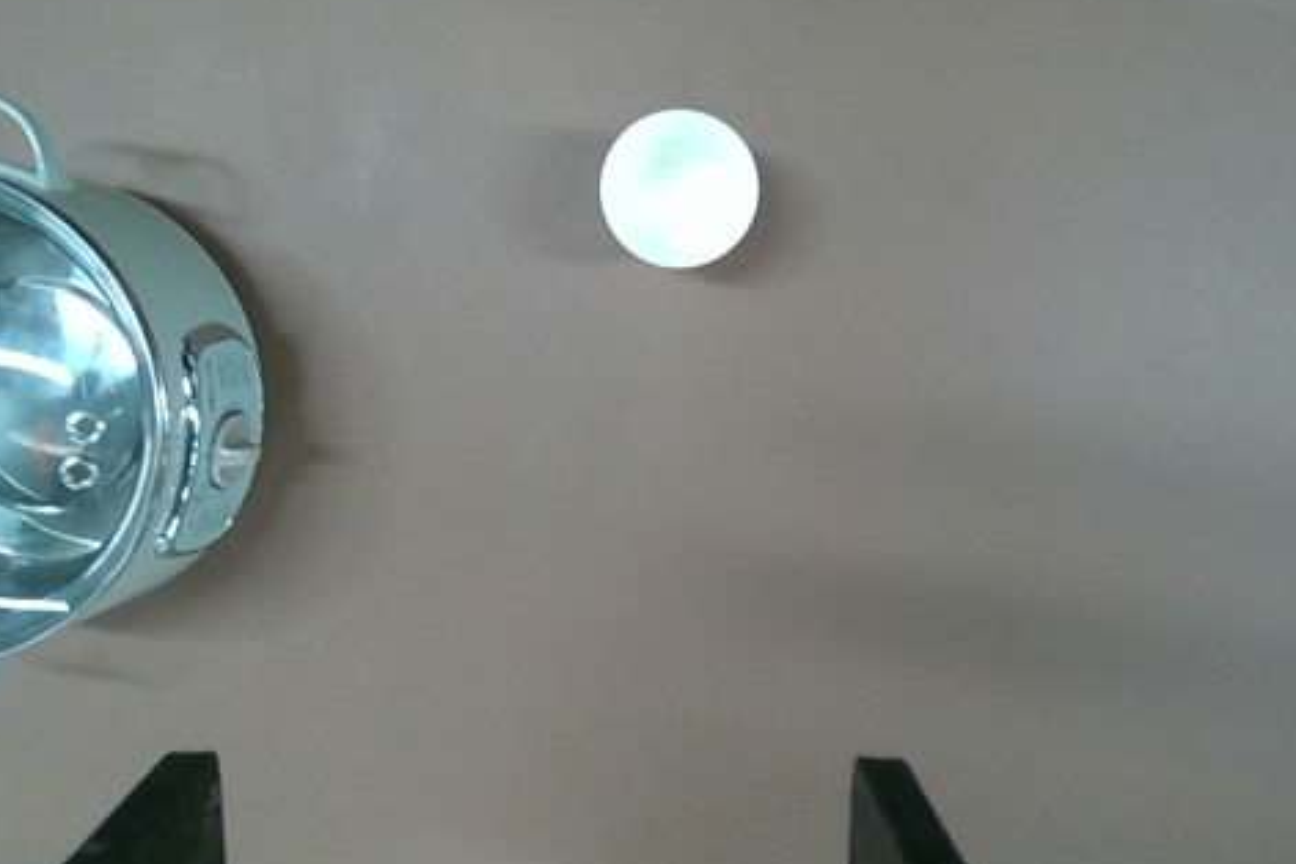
Q1. Tell me how wide the nearby cup is. Report lengths in metres. Leave out the unit.
A1. 0.078

